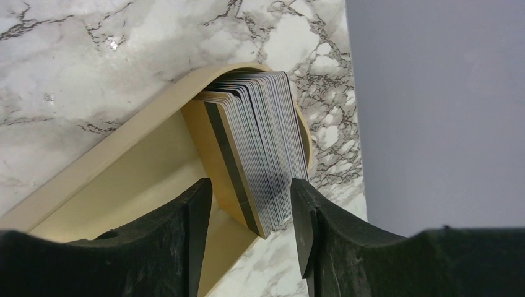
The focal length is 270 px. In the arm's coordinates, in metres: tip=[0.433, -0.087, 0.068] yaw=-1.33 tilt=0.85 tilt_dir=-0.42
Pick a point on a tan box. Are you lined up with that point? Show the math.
Tan box: at (124, 179)
Going straight down, the gripper lands at: (252, 183)
Offset right in the picture ~ -0.057 m
Offset up in the picture ~ 0.000 m
Picture right, in the arm's axes = (cos(yaw), sin(yaw)) = (cos(-1.33), sin(-1.33)) = (0.238, -0.971)
Picture up, in the arm's axes = (-sin(yaw), cos(yaw)) = (0.971, 0.238)
Move = offset right * picture right + offset up * picture up = -0.057 * (0.238, -0.971) + 0.000 * (0.971, 0.238) = (-0.014, 0.055) m
Target = tip + move = (0.433, -0.087) + (-0.014, 0.055) = (0.419, -0.032) m
Distance to move = sqrt((-0.014)**2 + 0.055**2) = 0.057 m
Lined up (within 0.02 m)? 0.057 >= 0.02, so no
